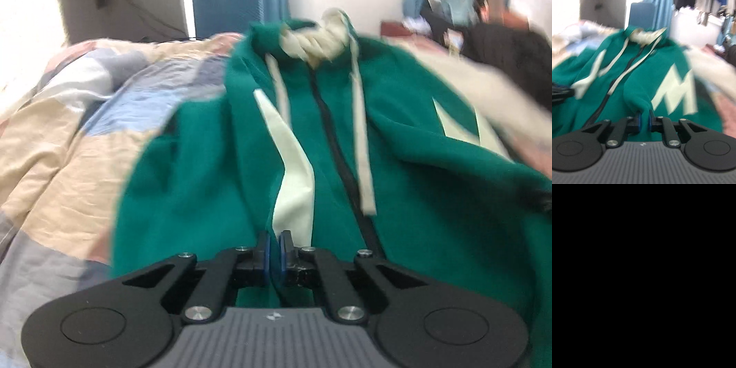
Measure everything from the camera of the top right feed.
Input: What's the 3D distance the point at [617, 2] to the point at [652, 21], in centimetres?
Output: roughly 58.5 centimetres
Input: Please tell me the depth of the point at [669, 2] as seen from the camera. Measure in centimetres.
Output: roughly 137.9 centimetres
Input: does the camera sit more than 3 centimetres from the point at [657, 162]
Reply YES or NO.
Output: YES
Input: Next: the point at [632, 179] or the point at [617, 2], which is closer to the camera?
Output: the point at [632, 179]
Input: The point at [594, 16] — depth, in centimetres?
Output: roughly 113.1 centimetres
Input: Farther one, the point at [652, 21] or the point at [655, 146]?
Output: the point at [652, 21]
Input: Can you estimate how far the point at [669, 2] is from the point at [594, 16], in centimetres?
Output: roughly 133.2 centimetres
